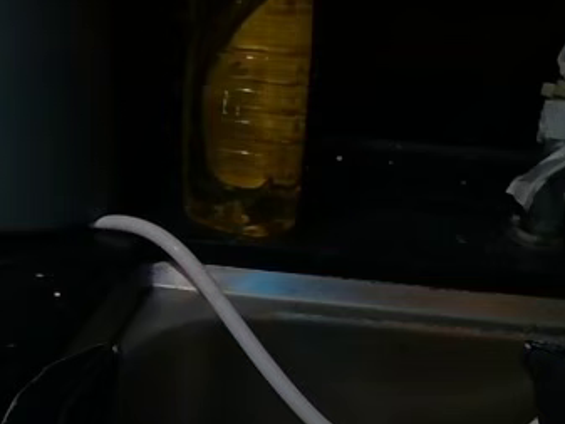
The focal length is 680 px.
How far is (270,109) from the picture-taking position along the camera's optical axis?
1.466 feet

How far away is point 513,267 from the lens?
0.433 meters

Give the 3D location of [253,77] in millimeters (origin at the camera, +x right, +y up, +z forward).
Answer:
(-19, 86, 443)

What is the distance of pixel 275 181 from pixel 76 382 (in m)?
0.378

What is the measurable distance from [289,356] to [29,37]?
244 millimetres

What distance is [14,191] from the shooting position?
41.4 centimetres

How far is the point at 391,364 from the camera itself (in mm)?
425

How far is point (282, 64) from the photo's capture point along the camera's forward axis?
43.7 cm

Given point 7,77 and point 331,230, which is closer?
point 7,77

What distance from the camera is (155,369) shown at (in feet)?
1.256

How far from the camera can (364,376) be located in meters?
0.428

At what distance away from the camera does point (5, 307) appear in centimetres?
33.7

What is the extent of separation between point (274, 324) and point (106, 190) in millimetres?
143

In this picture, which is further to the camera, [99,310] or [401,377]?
[401,377]

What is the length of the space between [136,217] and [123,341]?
112mm

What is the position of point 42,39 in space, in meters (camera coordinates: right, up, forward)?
(-0.138, 0.099, 0.391)

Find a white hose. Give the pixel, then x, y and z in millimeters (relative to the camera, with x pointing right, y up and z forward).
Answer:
(285, 392), at (2, -108, 398)
